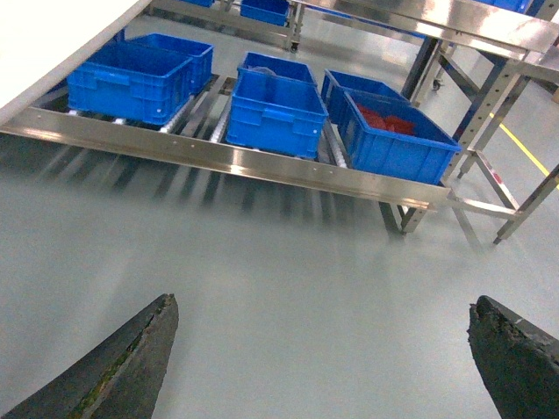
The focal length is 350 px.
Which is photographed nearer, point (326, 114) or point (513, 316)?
point (513, 316)

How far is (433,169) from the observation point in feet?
4.05

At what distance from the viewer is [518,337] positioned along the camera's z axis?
0.08 m

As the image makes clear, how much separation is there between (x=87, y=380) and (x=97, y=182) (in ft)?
5.24

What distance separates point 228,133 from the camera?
120.3cm

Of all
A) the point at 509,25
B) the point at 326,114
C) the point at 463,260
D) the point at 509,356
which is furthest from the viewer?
the point at 463,260

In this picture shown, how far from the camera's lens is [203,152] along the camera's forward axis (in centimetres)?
115.5

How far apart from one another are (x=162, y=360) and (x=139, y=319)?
0.050 feet

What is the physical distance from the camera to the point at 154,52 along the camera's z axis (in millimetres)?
1506

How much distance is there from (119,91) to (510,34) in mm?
1157

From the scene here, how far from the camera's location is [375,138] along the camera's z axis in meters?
1.17

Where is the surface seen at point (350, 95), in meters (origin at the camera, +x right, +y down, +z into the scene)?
(0.316, -0.508, 1.568)

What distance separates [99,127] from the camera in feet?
3.65

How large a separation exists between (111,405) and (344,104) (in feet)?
5.11

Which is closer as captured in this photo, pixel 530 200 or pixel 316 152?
pixel 316 152

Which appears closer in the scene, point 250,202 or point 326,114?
point 326,114

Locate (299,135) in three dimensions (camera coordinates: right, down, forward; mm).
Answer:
(68, -250, 1198)

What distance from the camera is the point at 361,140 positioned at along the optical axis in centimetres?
119.0

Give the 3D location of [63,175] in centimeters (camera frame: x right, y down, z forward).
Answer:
(-90.1, -14.3, 148.3)

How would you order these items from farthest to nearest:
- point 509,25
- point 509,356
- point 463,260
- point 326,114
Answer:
1. point 463,260
2. point 326,114
3. point 509,25
4. point 509,356

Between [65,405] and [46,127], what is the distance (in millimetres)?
1297

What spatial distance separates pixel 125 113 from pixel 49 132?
23.2 cm

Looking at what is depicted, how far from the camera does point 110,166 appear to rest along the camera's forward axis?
158.2 centimetres
